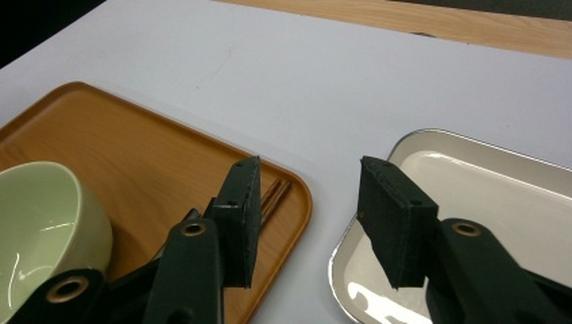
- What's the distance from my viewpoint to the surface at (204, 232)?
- I'd estimate 6.7 centimeters.
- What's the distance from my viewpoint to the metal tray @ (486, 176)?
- I'd estimate 21.0 centimeters.
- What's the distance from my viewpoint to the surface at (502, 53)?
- I'd estimate 27.5 centimeters.
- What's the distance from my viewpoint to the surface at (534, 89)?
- I'd estimate 24.4 centimeters.
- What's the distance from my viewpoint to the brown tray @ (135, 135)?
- I'd estimate 30.4 centimeters.
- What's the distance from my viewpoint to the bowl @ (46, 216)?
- I'd estimate 23.7 centimeters.
